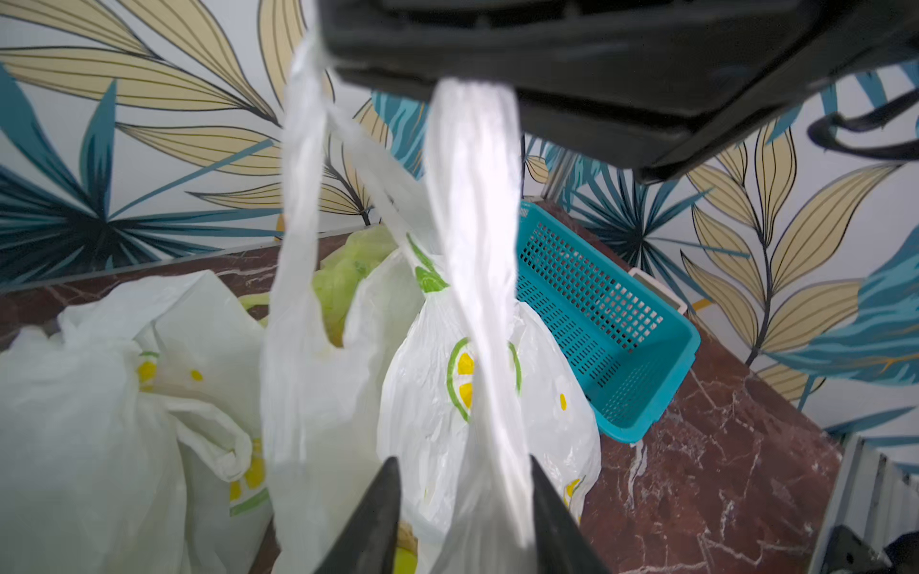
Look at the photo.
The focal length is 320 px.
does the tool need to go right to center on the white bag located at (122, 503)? no
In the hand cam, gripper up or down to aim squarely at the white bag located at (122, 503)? down
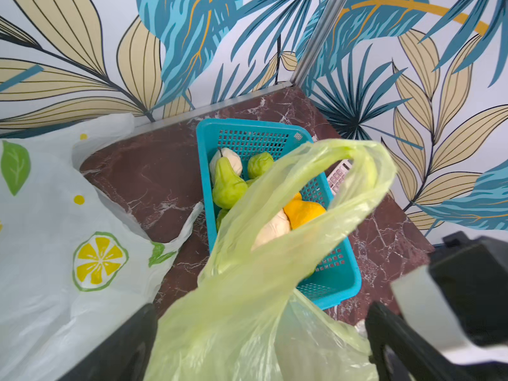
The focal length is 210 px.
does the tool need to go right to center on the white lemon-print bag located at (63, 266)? no
